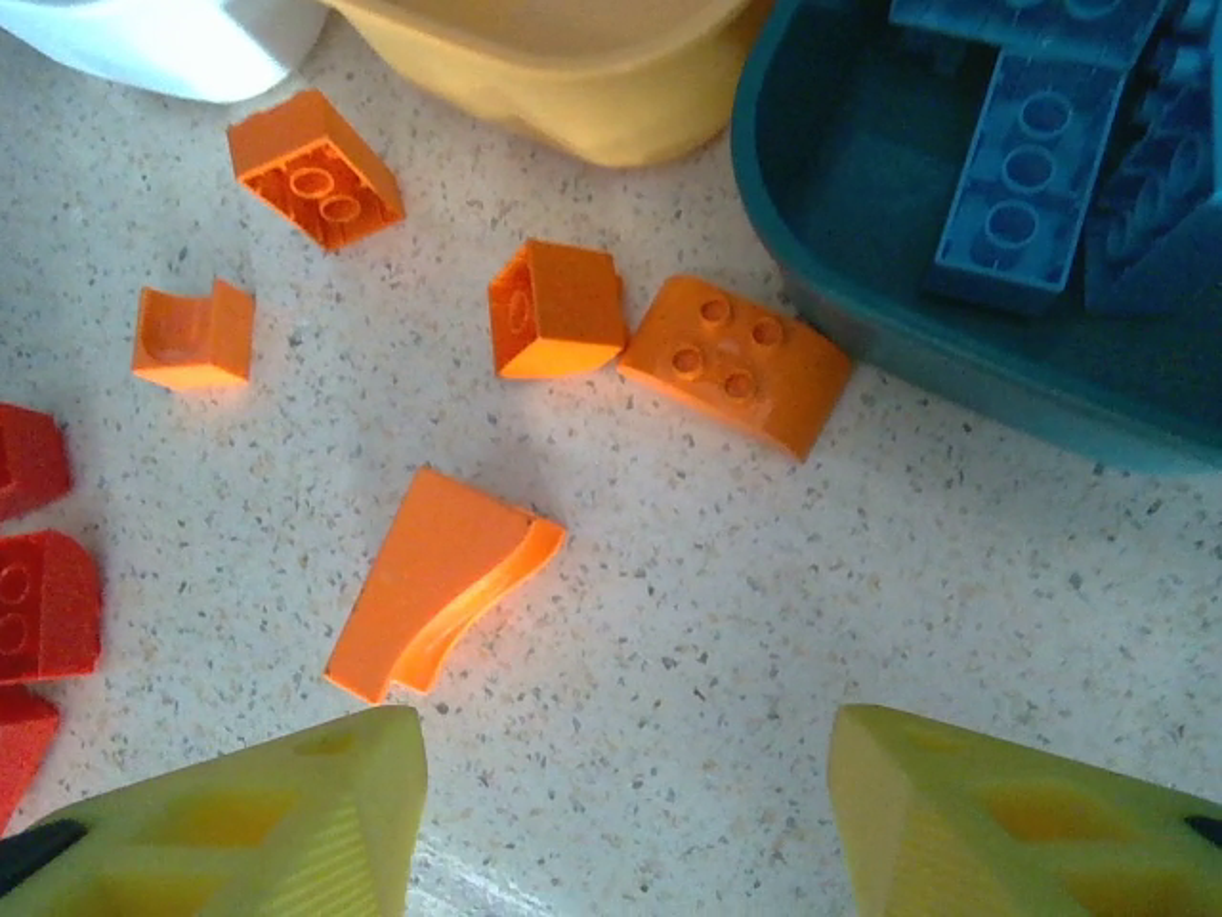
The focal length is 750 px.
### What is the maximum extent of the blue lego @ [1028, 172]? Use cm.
around 6.6 cm

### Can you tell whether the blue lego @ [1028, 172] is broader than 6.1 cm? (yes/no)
no

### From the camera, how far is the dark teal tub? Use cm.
around 22.6 cm

